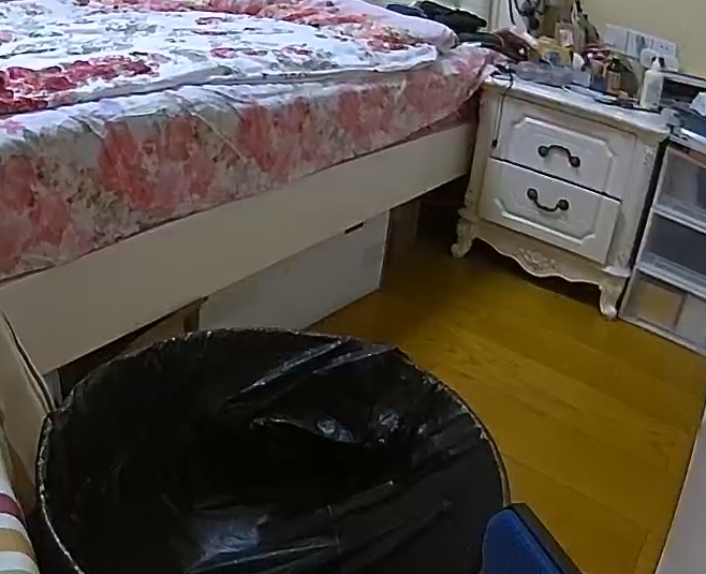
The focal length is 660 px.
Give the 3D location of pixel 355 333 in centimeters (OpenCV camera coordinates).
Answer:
(0.7, 10.7, 154.5)

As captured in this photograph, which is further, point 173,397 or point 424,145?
point 424,145

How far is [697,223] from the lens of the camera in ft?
5.27

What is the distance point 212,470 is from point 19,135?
50.7cm

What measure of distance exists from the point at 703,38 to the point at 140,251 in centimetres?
179.6

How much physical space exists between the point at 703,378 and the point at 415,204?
3.166 ft

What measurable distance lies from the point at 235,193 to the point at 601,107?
106.3 cm

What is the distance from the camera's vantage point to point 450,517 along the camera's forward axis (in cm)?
37.7

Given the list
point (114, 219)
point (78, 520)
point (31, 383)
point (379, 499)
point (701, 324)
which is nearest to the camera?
point (78, 520)

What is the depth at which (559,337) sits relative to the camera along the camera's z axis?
166.0cm

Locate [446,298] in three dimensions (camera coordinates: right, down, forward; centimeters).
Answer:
(25.2, 2.9, 176.1)

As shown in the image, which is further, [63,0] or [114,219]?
[63,0]

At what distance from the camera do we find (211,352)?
461mm

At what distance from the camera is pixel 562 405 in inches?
55.12

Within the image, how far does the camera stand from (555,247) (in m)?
1.80

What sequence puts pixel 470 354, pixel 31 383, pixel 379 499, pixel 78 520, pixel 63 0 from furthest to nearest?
pixel 63 0 > pixel 470 354 > pixel 31 383 > pixel 379 499 > pixel 78 520

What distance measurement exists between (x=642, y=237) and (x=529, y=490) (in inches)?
34.51

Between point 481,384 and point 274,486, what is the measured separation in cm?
103.5

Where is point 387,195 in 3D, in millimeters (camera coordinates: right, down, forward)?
(86, -216, 1567)

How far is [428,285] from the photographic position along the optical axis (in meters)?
1.80

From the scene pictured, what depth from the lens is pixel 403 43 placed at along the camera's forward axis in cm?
157.4

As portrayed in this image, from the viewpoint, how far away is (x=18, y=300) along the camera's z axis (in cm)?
79.5

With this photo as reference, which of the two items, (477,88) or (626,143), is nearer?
(626,143)
